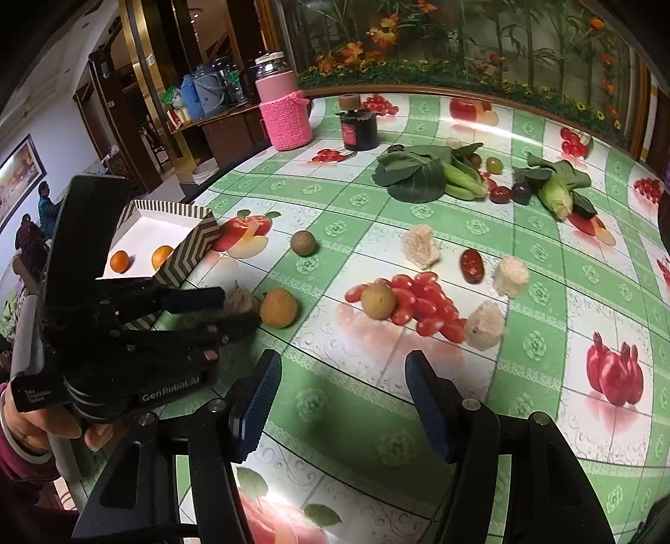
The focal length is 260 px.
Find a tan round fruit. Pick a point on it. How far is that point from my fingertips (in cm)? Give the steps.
Where the fingertips would meet: at (344, 359), depth ~ 12.9 cm
Tan round fruit: at (377, 299), depth ~ 16.5 cm
Forward = object depth - fingertip depth = 16.5 - 12.9 = 3.6 cm
Right of the fingertips ~ 2.2 cm
Down from the fingertips ~ -2.9 cm
Total distance = sqrt(forward**2 + right**2 + down**2) = sqrt(3.6**2 + 2.2**2 + (-2.9)**2) = 5.1 cm
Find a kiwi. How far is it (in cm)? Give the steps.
Pixel: (303, 242)
Edge pixels: (294, 252), (312, 234)
Apparent size = sqrt((312 - 294)**2 + (252 - 234)**2) = 25 px
True size ~ 2.2 cm
Depth = focal length * true size / apparent size = 260 * 2.2 / 25 = 22.9 cm
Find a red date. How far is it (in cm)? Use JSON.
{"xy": [471, 259], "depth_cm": 17.7}
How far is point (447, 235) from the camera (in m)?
0.22
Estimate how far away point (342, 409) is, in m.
0.14
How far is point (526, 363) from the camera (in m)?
0.14
